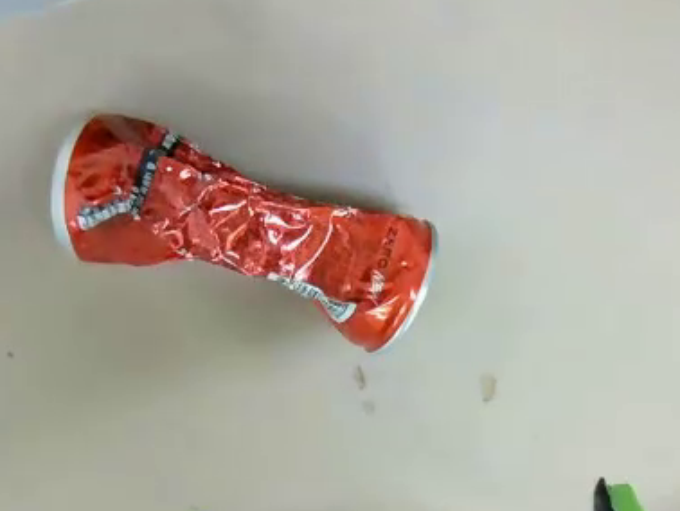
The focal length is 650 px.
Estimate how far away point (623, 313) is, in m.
0.276
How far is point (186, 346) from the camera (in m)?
0.261
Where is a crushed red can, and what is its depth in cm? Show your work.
Position in the image: (141, 198)
Edges: (55, 172), (428, 289)
Apparent size = sqrt((428 - 55)^2 + (289 - 172)^2) = 391 px
Physical size ≈ 12.5 cm
Distance from the camera = focal length * physical size / apparent size = 650 * 12.5 / 391 = 20.8 cm
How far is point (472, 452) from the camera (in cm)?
29.1
